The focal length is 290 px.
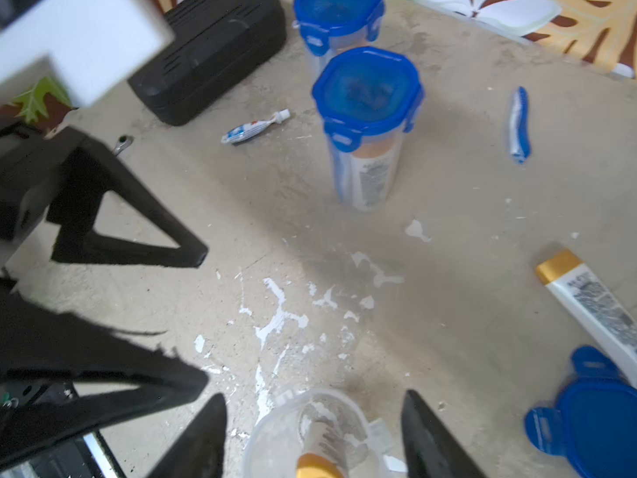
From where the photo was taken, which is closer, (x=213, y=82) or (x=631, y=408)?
(x=631, y=408)

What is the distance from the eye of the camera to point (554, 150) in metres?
0.366

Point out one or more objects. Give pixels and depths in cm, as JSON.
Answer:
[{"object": "loose blue lid", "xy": [614, 439], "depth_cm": 25.3}, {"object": "toothpaste tube", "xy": [254, 128], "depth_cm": 41.2}, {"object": "spare bottle", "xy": [604, 315], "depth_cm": 27.0}]

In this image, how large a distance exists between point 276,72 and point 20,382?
48.8 centimetres

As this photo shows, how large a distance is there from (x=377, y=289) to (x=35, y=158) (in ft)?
0.945

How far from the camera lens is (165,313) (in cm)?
34.5

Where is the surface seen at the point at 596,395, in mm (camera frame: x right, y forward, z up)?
(245, 265, -129)

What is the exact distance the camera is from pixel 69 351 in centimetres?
7.9

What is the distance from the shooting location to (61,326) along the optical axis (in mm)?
81

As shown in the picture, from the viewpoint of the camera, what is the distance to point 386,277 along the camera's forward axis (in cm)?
33.1

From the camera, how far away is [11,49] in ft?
0.232

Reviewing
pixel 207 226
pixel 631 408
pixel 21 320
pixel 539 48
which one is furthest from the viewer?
pixel 539 48

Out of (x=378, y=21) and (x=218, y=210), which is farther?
(x=218, y=210)

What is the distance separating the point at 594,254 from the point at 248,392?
1.265ft

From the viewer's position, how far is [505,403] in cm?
27.6

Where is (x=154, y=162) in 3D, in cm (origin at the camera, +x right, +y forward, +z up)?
(-24.2, 43.3, 10.6)

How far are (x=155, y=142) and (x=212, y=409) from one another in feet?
1.516

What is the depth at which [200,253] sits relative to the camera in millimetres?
180
